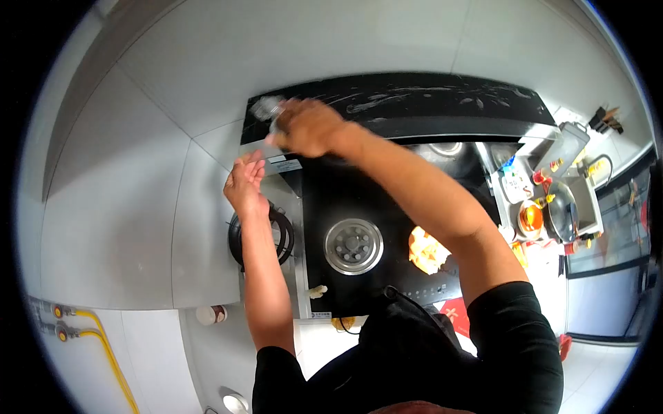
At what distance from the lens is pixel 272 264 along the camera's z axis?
1.226ft

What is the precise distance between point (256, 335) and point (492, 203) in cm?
100.1

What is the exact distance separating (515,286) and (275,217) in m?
0.745

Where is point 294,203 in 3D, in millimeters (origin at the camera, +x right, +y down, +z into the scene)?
(-197, -45, 866)

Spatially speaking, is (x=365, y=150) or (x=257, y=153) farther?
(x=257, y=153)

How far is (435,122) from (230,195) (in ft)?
1.396

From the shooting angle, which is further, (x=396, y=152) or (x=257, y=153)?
(x=257, y=153)

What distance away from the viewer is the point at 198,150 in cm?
56.7

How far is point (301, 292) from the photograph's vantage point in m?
0.762

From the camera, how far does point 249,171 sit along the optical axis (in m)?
0.400

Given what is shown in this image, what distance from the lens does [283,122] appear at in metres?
0.359

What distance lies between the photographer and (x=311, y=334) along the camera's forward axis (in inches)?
54.95

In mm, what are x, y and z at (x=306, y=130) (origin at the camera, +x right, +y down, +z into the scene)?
(-57, -134, 320)

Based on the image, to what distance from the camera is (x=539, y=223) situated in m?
0.654

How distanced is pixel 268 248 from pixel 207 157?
1.568ft

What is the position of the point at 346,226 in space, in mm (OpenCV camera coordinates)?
(18, 45, 760)

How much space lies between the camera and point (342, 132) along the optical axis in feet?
0.970

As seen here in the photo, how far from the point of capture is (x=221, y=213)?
2.305 ft

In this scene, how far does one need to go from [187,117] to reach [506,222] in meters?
1.307

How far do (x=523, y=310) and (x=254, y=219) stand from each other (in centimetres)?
42.4
